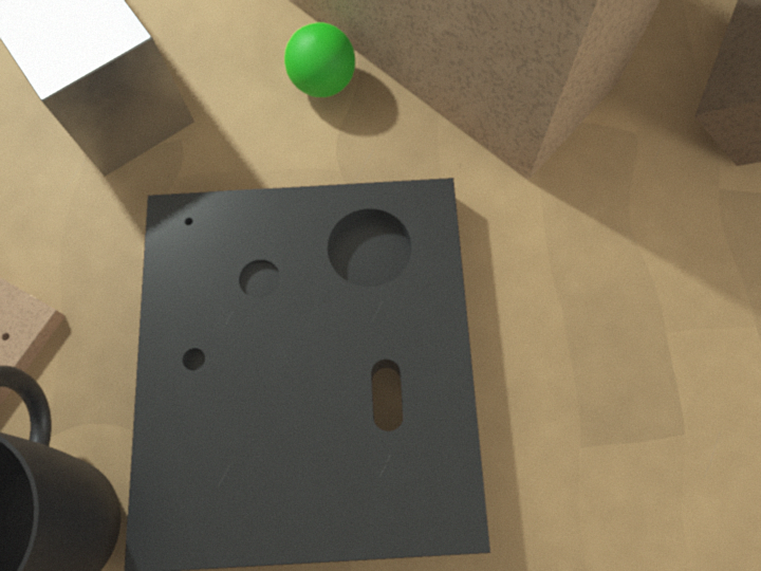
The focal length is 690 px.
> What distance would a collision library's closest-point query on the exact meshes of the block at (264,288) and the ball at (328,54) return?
6.2 centimetres.
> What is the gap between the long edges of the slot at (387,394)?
1.5 centimetres.
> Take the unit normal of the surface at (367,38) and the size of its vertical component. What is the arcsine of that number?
0°.
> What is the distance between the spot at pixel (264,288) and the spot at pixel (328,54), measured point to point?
13.9 centimetres.
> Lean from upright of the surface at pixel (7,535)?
90°.
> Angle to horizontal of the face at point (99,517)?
86°.
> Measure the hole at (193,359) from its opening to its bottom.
0.7 centimetres.
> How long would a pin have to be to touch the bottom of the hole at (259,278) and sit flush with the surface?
0.5 centimetres.
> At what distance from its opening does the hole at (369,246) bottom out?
1.2 centimetres.
